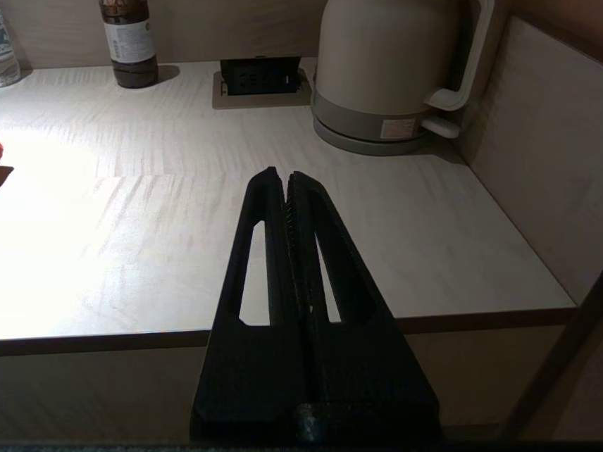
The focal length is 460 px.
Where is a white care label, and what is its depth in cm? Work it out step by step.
Position in the image: (129, 43)
Opposite edges: (108, 44), (151, 37)
Size in pixels = √((151 - 108)² + (44 - 37)²) = 44 px
True size ≈ 5.9 cm
Distance = focal length × true size / size in pixels = 460 × 5.9 / 44 = 61.7 cm
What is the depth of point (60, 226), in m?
0.42
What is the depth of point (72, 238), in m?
0.41
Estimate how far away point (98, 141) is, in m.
0.54
